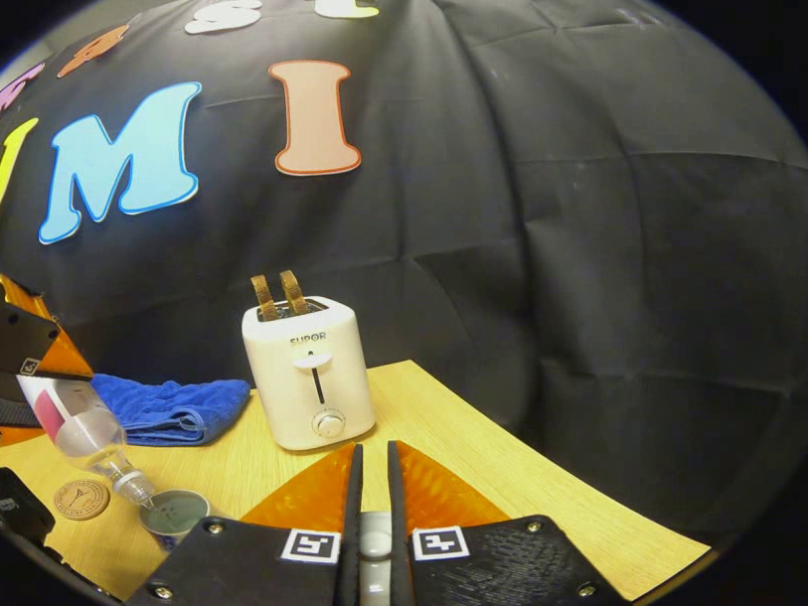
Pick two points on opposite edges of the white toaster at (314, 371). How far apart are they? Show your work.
Real span ≈ 11.9 cm
Edge pixels: (256, 383), (364, 361)
Apparent span = √((364 − 256)² + (383 − 361)²) = 110 px
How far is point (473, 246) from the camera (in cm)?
54.1
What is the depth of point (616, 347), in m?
0.365
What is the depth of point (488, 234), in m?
0.521
